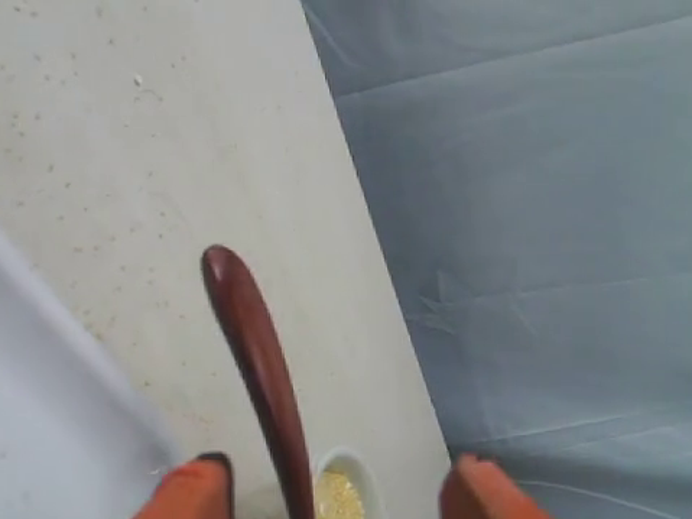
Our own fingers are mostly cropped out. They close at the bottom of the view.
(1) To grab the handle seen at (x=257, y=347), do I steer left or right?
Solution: Left.
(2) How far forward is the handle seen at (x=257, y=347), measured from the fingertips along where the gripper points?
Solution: 4.6 centimetres.
